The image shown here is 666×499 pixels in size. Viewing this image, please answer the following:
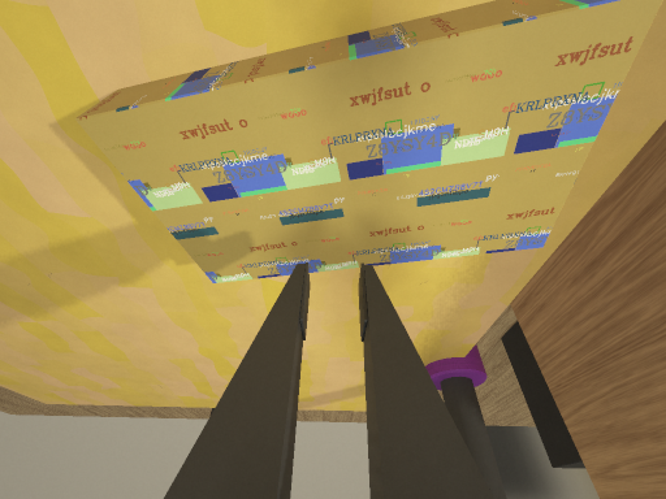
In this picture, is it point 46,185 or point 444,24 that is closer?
point 444,24

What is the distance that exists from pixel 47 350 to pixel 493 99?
2.027ft

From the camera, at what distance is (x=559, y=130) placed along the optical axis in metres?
0.134

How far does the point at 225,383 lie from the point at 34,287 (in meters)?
0.323

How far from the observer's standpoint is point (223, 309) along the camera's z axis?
33.5 cm

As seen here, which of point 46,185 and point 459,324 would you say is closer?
point 46,185

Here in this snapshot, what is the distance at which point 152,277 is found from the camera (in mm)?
292

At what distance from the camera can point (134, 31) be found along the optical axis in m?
0.143

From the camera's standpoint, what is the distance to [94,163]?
0.197 metres

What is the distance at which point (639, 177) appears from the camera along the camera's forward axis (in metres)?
0.495

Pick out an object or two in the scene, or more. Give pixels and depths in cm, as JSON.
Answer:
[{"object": "box", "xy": [377, 138], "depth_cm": 13.9}]

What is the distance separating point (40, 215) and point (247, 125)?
220 millimetres

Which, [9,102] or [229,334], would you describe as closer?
[9,102]

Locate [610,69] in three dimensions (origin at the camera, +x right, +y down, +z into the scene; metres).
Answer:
(0.111, -0.072, 0.116)

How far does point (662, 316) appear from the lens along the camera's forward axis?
0.456 meters

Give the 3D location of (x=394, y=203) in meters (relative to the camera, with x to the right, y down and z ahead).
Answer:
(0.036, -0.027, 0.167)

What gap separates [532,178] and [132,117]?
0.201 meters

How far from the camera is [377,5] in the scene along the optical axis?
134mm
